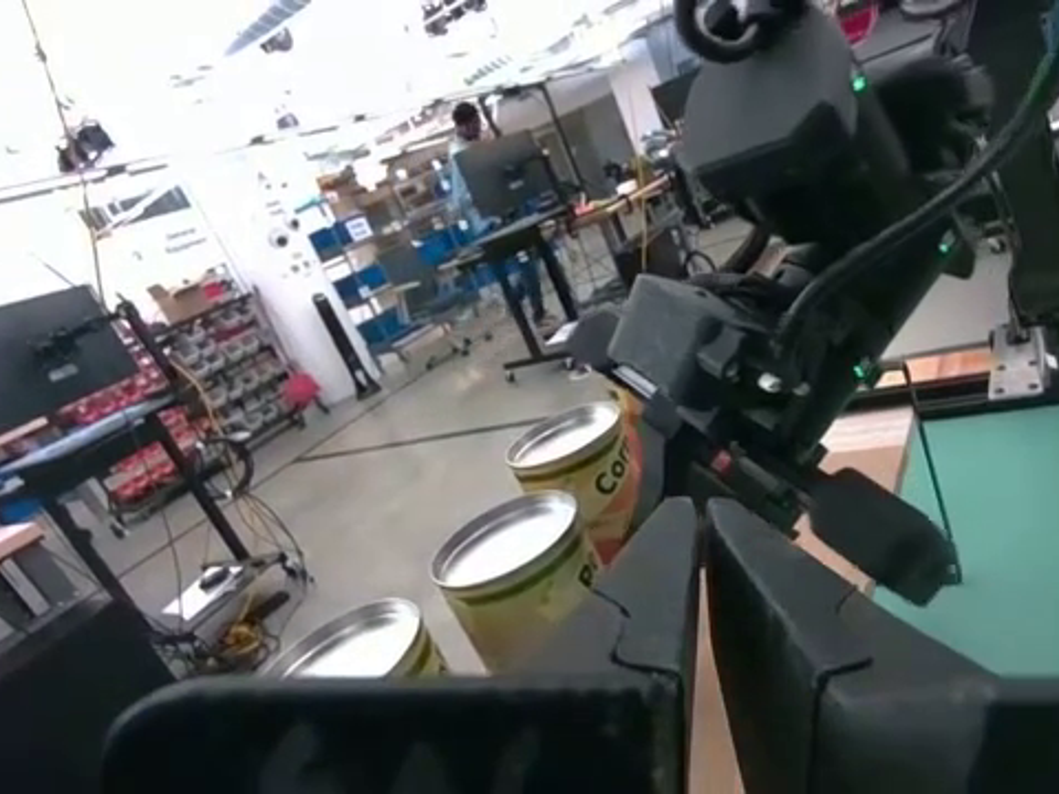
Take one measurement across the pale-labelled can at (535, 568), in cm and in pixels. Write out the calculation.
True span ≈ 6.0 cm
Edge pixels: (457, 615), (586, 538)
Span in pixels = √((586 − 457)² + (615 − 538)²) = 150 px
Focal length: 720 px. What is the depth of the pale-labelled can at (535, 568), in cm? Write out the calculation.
Depth = focal length × true span / span in pixels = 720 × 6.0 / 150 = 28.8 cm
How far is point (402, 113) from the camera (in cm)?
567.4
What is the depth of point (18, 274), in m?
4.330
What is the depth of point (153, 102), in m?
4.838
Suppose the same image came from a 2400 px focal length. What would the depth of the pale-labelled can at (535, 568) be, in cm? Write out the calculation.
Depth = focal length × true span / span in pixels = 2400 × 6.0 / 150 = 96.0 cm
